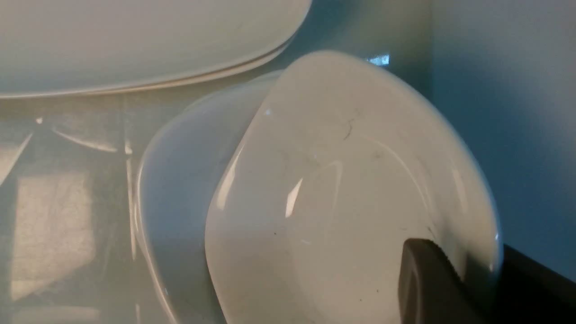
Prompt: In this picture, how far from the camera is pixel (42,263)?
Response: 23.9 cm

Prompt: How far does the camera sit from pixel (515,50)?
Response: 23.1 cm

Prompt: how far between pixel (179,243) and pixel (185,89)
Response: 8.8 cm

